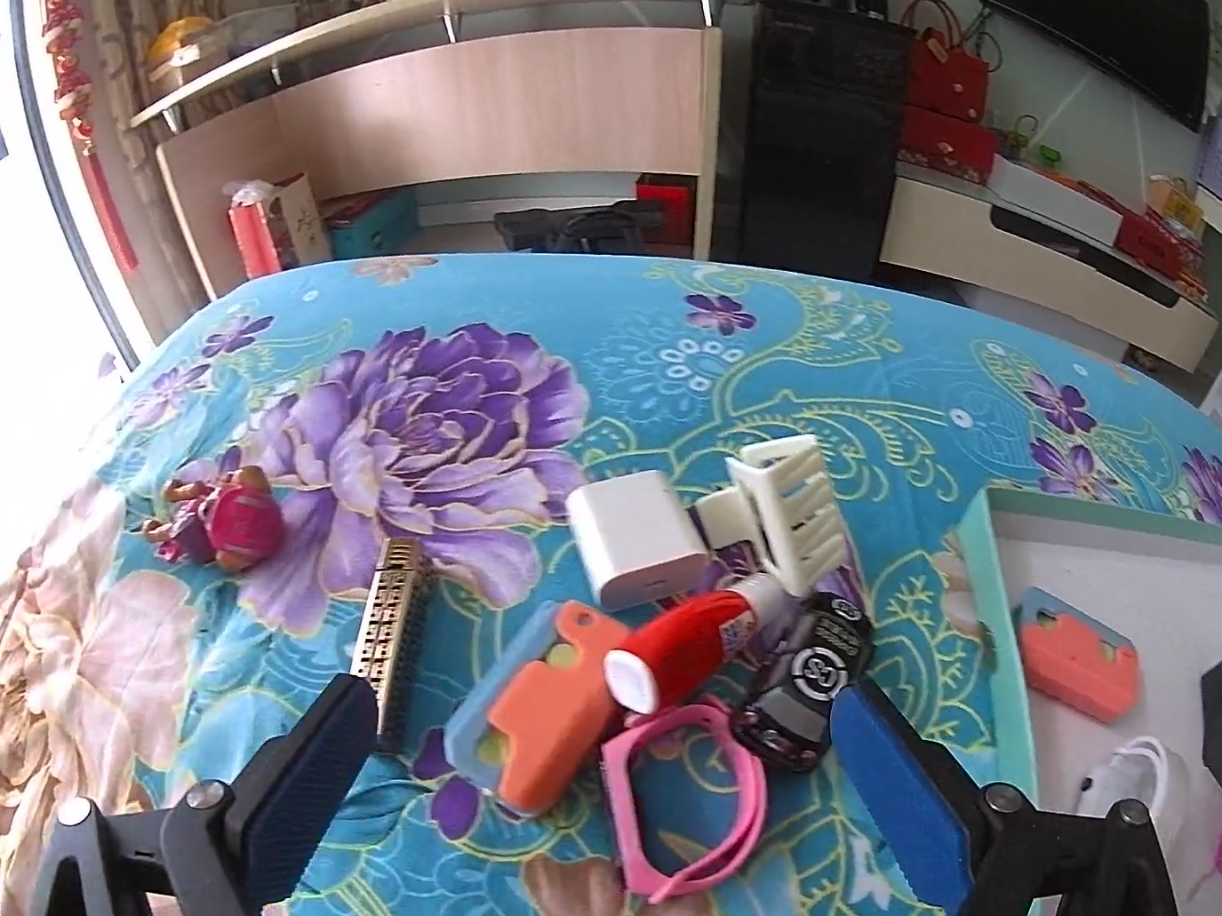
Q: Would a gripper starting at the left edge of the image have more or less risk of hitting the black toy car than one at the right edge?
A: Less.
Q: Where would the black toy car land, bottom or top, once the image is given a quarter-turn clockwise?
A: Bottom.
